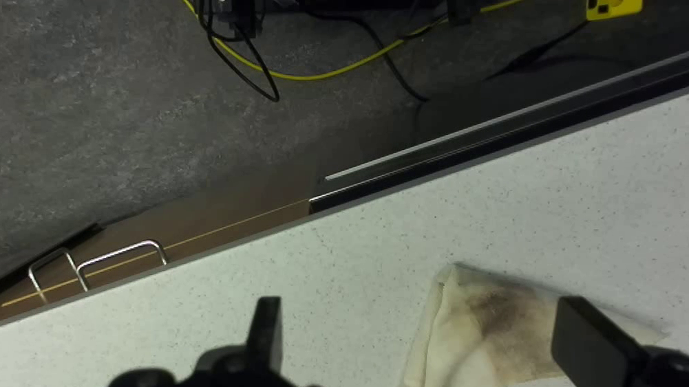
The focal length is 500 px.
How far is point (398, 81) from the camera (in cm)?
129.6
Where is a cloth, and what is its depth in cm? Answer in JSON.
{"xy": [479, 352], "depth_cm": 46.2}
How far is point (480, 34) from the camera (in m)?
1.247
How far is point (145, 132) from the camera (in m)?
1.368
